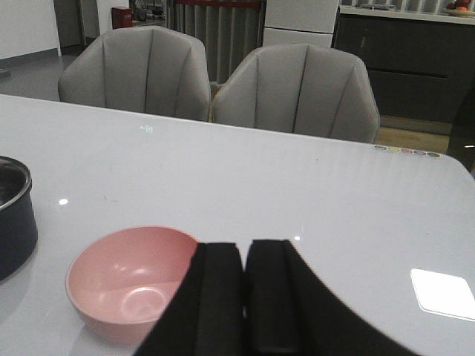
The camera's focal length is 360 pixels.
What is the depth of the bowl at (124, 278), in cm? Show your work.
True size ≈ 12.8 cm
Edge pixels: (91, 328), (156, 226)
Size in the image = √((156 − 91)² + (328 − 226)²) = 121 px
Distance = focal length × true size ÷ size in the image = 360 × 12.8 ÷ 121 = 38.1 cm
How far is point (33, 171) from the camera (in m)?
0.63
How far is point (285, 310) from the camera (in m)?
0.09
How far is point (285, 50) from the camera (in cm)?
113.8
